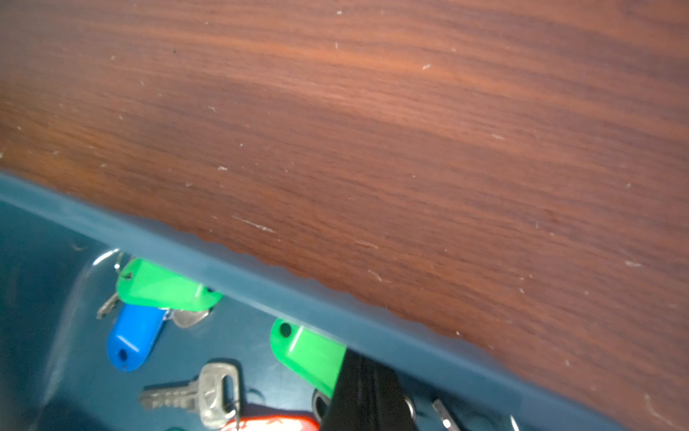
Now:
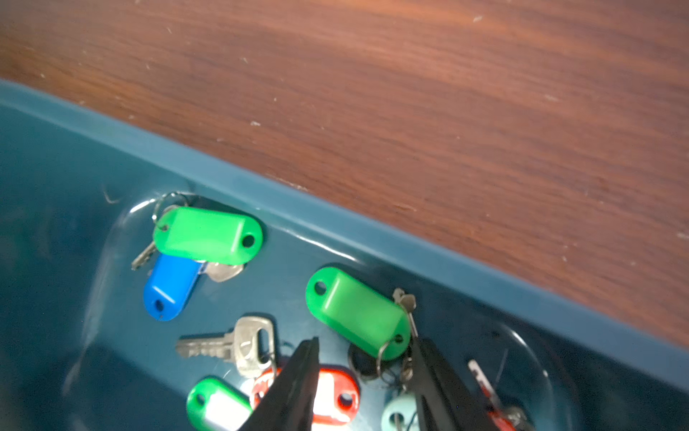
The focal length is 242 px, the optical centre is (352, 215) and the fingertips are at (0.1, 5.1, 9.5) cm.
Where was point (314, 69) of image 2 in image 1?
[277, 115]
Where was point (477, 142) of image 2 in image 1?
[431, 180]
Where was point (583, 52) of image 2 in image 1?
[523, 95]
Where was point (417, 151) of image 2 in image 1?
[376, 190]
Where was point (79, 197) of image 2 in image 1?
[46, 252]
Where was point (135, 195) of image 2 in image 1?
[101, 244]
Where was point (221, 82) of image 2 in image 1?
[190, 130]
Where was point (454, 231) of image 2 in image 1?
[414, 267]
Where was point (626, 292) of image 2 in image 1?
[582, 322]
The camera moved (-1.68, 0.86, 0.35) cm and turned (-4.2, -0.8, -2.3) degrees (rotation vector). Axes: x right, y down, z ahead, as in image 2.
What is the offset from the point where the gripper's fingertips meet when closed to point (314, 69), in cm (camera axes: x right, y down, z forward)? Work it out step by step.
In image 1: (277, 115)
Lens distortion: small
Without the rotation = (277, 115) rotated by (4.2, 0.8, 2.3) degrees = (283, 91)
Parallax in x = 283 − 314 = -31 px
Pixels from centre = 283 − 352 = -69 px
Depth = (focal length × move right − pixels from centre × move ahead) / parallax = (242 × (-1.68) − (-69) × 0.35) / (-31) = (-406.56 − (-24.15)) / (-31) = -382.41 / (-31) = 12.3 cm
Right of the camera ≈ -2.0 cm
Down from the camera ≈ -6.9 cm
From the fingertips = (right, down, depth) − fingertips = (-2.0, -6.9, 12.3) − (0.1, 5.1, 9.5) = (-2.1, -12.0, 2.8) cm
Is that point where the fingertips would close? no
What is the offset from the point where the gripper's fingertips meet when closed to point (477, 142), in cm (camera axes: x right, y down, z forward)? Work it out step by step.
In image 1: (431, 180)
Lens distortion: small
Without the rotation = (431, 180) rotated by (4.2, 0.8, 2.3) degrees = (438, 165)
Parallax in x = 438 − 477 = -39 px
Pixels from centre = 438 − 352 = 86 px
Depth = (focal length × move right − pixels from centre × move ahead) / parallax = (242 × (-1.68) − 86 × 0.35) / (-39) = (-406.56 − 30.1) / (-39) = -436.66 / (-39) = 11.2 cm
Right of the camera ≈ 5.7 cm
Down from the camera ≈ -3.2 cm
From the fingertips = (right, down, depth) − fingertips = (5.7, -3.2, 11.2) − (0.1, 5.1, 9.5) = (5.6, -8.3, 1.7) cm
Is that point where the fingertips would close? no
